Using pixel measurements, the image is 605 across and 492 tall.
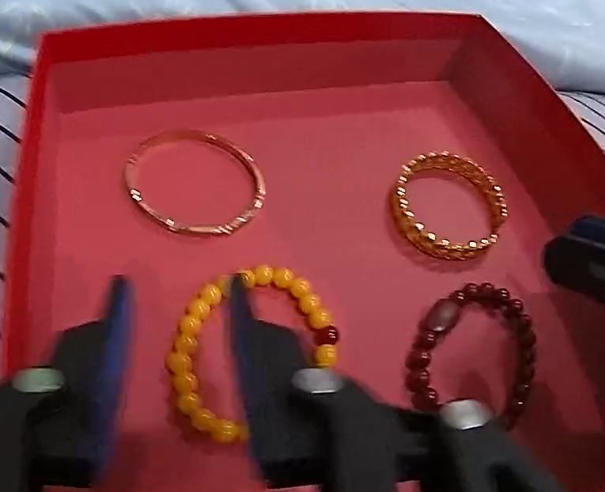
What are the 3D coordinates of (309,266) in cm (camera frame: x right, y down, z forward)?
(0.3, 0.8, 19.3)

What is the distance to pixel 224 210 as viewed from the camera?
199 millimetres

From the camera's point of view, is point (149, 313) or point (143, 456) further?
point (149, 313)

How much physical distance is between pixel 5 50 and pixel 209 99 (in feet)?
0.403

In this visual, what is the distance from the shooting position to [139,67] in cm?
20.8

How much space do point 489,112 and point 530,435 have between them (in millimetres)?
172

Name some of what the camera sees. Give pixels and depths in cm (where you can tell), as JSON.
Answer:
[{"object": "gold chain cuff", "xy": [445, 213]}, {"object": "dark red bead bracelet", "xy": [477, 344]}, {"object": "red tray", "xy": [90, 43], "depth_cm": 18.9}, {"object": "yellow bead bracelet", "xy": [200, 360]}, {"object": "thin rose-gold bangle", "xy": [192, 182]}]

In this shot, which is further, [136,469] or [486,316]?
[486,316]

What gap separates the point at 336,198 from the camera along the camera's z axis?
8.44 inches

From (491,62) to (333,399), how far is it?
0.233 m

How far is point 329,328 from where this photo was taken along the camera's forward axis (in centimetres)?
17.4

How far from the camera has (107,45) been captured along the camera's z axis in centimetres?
19.3

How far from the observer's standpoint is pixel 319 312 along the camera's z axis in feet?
0.582

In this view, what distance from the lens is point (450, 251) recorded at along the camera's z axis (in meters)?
0.204

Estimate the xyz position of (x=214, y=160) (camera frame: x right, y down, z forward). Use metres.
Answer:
(-0.039, -0.038, 0.213)

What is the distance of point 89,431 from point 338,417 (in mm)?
40

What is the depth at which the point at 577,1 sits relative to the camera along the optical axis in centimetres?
34.5

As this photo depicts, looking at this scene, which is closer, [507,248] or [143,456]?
[143,456]
